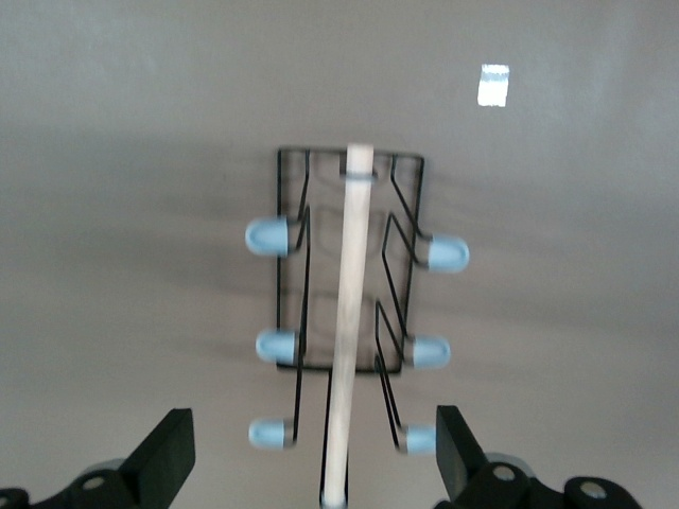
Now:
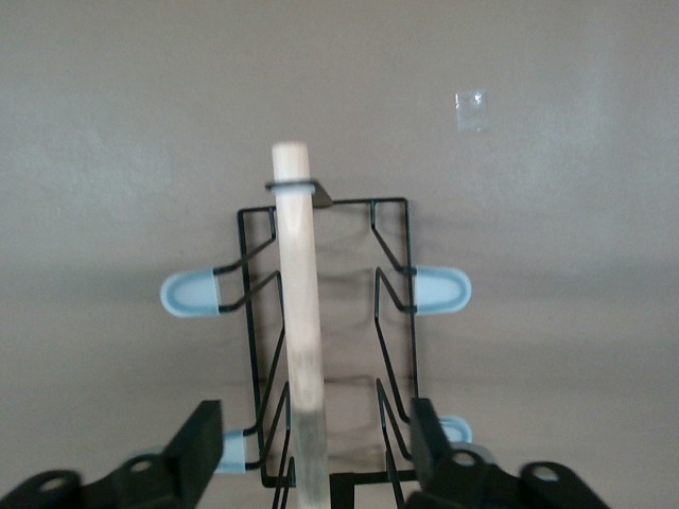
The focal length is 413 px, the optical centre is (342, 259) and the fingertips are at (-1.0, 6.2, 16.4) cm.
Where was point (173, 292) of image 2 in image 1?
[254, 234]
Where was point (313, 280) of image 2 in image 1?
[364, 252]
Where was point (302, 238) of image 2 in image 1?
[362, 213]
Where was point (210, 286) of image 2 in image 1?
[283, 234]
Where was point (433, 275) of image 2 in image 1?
[444, 242]
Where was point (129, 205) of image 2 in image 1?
[181, 129]
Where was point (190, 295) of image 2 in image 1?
[267, 238]
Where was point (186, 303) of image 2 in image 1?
[264, 244]
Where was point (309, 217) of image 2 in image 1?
[367, 202]
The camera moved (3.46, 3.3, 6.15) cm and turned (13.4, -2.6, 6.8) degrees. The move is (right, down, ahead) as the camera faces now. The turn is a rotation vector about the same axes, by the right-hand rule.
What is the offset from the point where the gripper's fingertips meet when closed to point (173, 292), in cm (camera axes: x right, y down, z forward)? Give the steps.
In image 1: (254, 234)
Lens distortion: small
With the camera's turn undone = (254, 234) rotated by (-13.4, 2.6, -6.8) degrees = (276, 341)
Parallax in x = 276 - 173 = 103 px
Pixels from centre = 276 - 342 = -66 px
Depth = (focal length * move right - pixels from centre * move ahead) / parallax = (413 * 3.46 - (-66) * 6.15) / 103 = (1428.98 - (-405.9)) / 103 = 1834.88 / 103 = 17.8 cm
Right of the camera = (x - centre x) * depth / focal length = (173 - 342) * 17.8 / 413 = -7.3 cm
Down from the camera = (y - centre y) * depth / focal length = (292 - 259) * 17.8 / 413 = 1.4 cm
From the fingertips = (right, down, depth) - fingertips = (-7.3, 1.4, 17.8) - (-1.0, 6.2, 16.4) = (-6.3, -4.8, 1.4) cm
Between the fingers? no
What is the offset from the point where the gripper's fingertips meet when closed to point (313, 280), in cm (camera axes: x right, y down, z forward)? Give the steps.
In image 1: (364, 252)
Lens distortion: small
With the camera's turn undone = (364, 252) rotated by (-13.4, 2.6, -6.8) degrees = (388, 346)
Parallax in x = 388 - 313 = 75 px
Pixels from centre = 388 - 342 = 46 px
Depth = (focal length * move right - pixels from centre * move ahead) / parallax = (413 * 3.46 - 46 * 6.15) / 75 = (1428.98 - 282.9) / 75 = 1146.08 / 75 = 15.3 cm
Right of the camera = (x - centre x) * depth / focal length = (313 - 342) * 15.3 / 413 = -1.1 cm
Down from the camera = (y - centre y) * depth / focal length = (280 - 259) * 15.3 / 413 = 0.8 cm
From the fingertips = (right, down, depth) - fingertips = (-1.1, 0.8, 15.3) - (-1.0, 6.2, 16.4) = (-0.1, -5.4, -1.1) cm
Between the fingers? no
